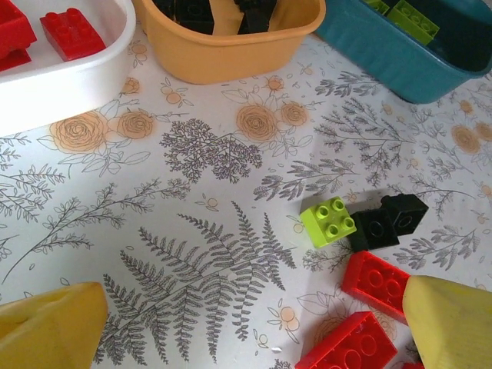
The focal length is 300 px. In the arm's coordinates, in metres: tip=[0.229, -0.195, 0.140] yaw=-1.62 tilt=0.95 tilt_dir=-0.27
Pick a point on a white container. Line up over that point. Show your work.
White container: at (69, 77)
Going straight down, the gripper lands at: (200, 315)
Error right in the image ≈ -0.096 m
Error up in the image ≈ 0.129 m
Image right, in the arm's axes = (cos(yaw), sin(yaw)) = (cos(-1.62), sin(-1.62)) = (-0.049, -0.999)
Image up, in the arm's axes = (-sin(yaw), cos(yaw)) = (0.999, -0.049)
Move = error right * image right + error up * image up = -0.096 * (-0.049, -0.999) + 0.129 * (0.999, -0.049) = (0.134, 0.090) m
New position = tip + move = (0.229, -0.195) + (0.134, 0.090) = (0.363, -0.105) m
Length of the move = sqrt(0.134^2 + 0.090^2) = 0.161 m
Lined up before the move (within 0.02 m)? 0.161 >= 0.02, so no
